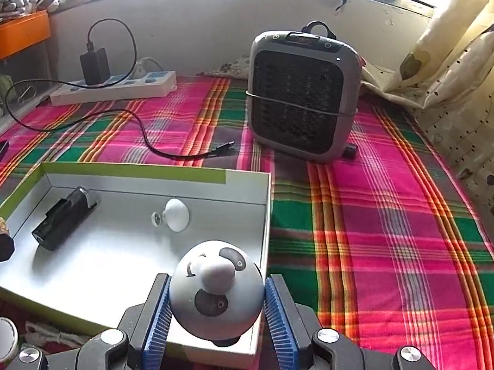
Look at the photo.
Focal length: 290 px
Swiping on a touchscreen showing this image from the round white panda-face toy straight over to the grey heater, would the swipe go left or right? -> right
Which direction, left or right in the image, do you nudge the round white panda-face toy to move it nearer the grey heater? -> right
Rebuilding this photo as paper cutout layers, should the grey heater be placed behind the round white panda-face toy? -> yes
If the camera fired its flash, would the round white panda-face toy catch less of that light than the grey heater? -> no
